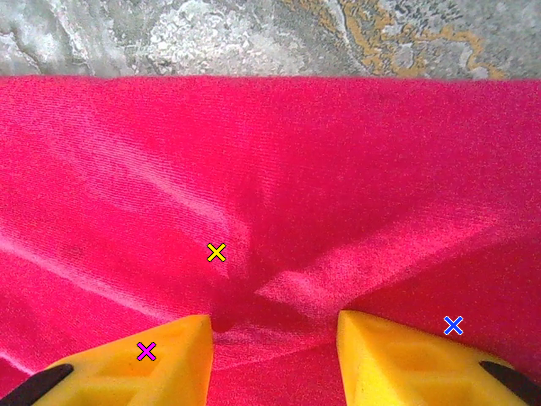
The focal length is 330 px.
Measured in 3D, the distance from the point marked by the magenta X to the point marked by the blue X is 2.8 in.
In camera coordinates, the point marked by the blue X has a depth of 3.1 in.
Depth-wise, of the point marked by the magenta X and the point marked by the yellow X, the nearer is the point marked by the magenta X.
